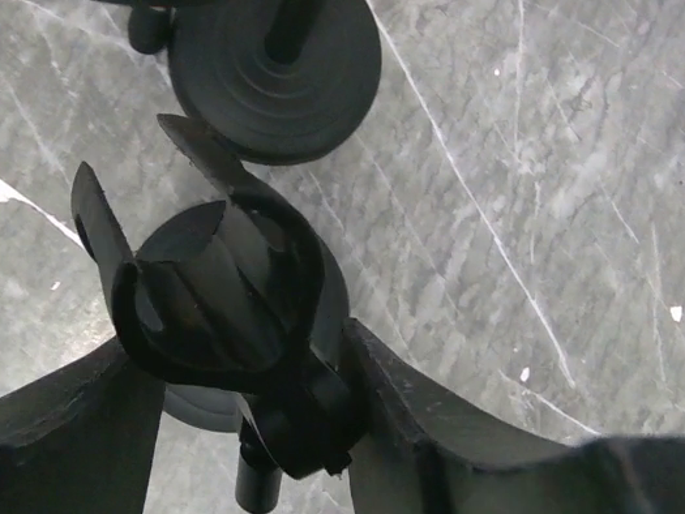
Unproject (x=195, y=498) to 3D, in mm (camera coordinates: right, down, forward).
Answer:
(-76, 124, 280)

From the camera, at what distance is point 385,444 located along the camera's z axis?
85mm

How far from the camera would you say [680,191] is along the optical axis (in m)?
0.36

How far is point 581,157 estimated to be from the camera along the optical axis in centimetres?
34.5

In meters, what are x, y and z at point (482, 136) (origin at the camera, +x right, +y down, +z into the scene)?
(0.077, -0.068, 0.326)

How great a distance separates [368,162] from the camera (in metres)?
0.31

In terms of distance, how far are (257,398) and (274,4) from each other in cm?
22.5

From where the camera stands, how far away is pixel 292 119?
280 mm

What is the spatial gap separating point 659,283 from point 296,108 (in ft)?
0.80

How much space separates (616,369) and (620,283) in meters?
0.05

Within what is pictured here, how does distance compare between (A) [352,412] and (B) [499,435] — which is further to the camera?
(A) [352,412]

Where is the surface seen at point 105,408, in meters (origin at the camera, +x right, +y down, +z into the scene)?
(-0.039, 0.025, 0.087)

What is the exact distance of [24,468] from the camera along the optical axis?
0.06 meters

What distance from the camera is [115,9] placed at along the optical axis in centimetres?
26.9

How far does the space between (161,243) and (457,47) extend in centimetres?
19.5

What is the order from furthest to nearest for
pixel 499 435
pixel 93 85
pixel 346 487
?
1. pixel 346 487
2. pixel 93 85
3. pixel 499 435

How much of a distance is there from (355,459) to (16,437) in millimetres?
66

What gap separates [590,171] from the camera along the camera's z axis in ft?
1.14

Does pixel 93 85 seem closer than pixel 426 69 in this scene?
Yes

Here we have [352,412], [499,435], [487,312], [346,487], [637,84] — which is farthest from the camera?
[637,84]

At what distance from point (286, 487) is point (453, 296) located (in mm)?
137

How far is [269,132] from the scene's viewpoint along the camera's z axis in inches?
10.96
